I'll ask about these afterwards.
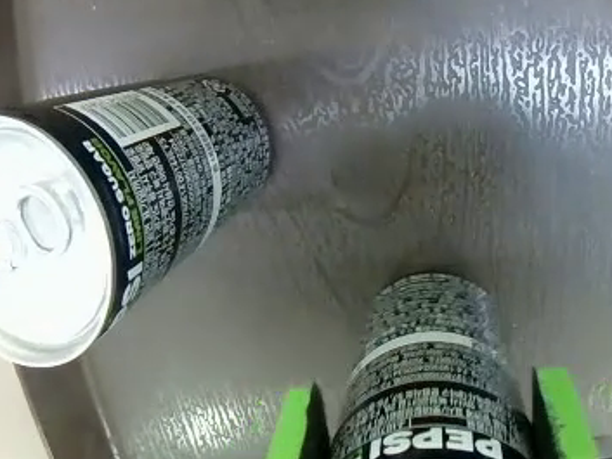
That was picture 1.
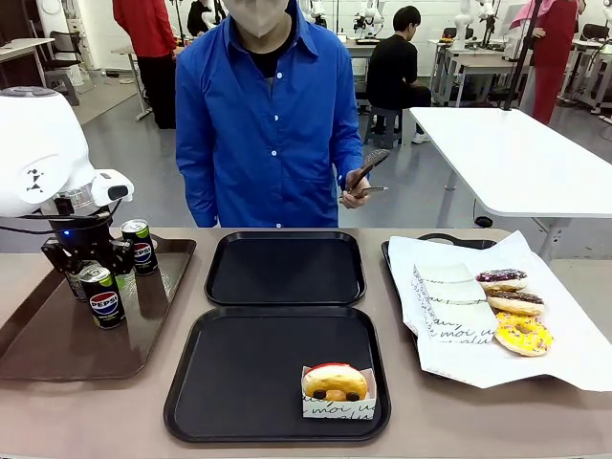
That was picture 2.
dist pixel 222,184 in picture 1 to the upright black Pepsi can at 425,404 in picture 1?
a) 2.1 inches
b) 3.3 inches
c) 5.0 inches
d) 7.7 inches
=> b
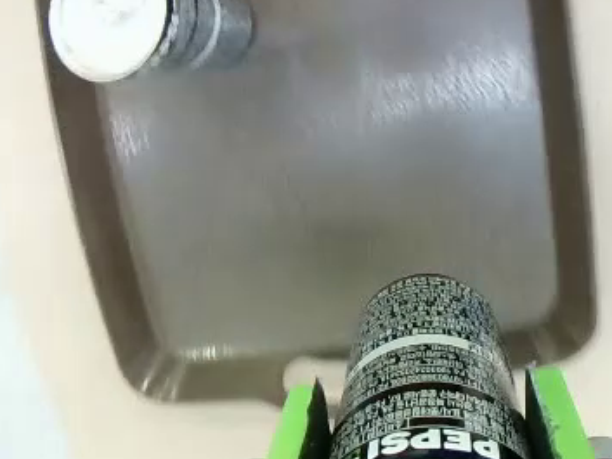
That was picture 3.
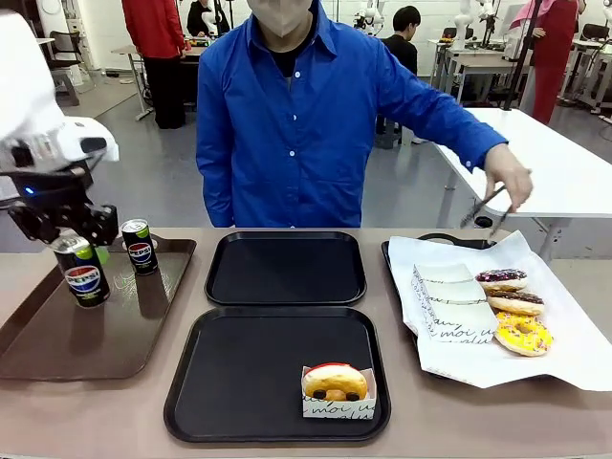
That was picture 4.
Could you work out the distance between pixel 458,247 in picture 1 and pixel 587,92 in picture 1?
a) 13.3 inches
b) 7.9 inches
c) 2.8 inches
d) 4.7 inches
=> c
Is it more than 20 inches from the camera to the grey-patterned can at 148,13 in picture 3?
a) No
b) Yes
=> a
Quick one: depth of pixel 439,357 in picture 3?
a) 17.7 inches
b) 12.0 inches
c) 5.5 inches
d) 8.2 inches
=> c
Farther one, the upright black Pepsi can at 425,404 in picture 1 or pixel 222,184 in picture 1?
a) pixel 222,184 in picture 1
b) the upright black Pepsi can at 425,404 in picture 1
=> a
